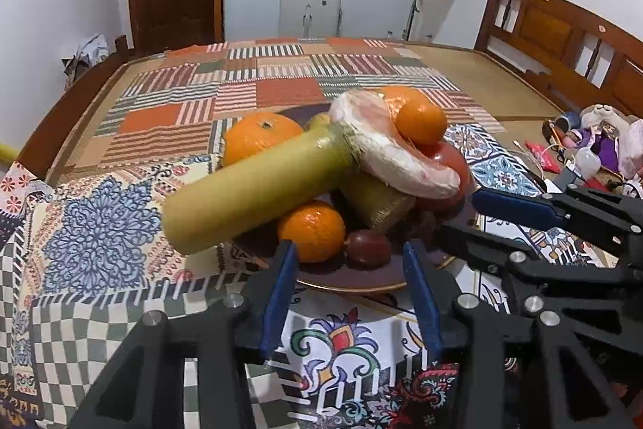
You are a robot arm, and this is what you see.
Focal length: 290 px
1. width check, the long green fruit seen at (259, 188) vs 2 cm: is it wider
Yes.
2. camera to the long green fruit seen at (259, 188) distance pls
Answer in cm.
13.3
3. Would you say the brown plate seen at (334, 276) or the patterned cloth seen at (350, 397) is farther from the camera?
brown plate
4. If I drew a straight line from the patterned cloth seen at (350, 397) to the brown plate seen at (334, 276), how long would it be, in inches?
2.7
